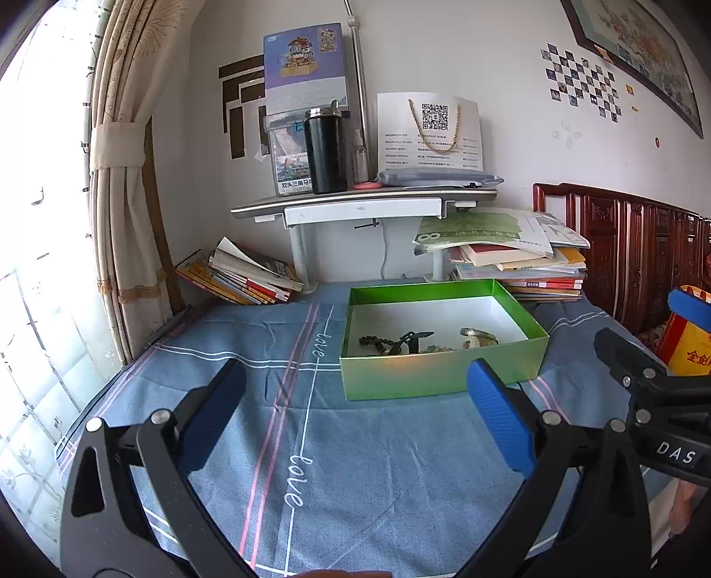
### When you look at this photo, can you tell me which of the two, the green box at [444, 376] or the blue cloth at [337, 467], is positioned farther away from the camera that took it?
the green box

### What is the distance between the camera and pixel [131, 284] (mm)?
414mm

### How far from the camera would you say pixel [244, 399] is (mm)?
338mm

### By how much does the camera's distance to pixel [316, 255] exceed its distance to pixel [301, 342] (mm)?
265mm

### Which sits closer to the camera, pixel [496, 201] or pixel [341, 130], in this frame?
pixel [341, 130]

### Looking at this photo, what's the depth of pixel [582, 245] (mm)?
393mm

